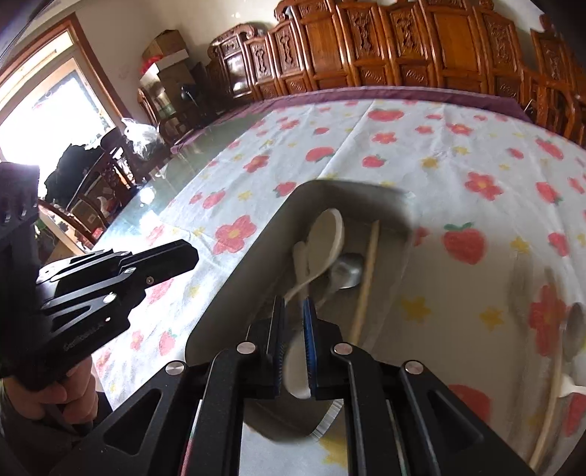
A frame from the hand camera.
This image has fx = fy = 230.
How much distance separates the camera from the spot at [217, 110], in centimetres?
160.9 centimetres

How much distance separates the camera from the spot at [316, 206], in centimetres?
23.9 centimetres

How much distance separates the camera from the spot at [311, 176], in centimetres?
32.9 centimetres

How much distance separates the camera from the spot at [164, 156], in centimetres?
151.5 centimetres

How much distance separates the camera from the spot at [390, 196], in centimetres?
18.7 centimetres

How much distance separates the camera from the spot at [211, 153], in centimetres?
58.2 centimetres

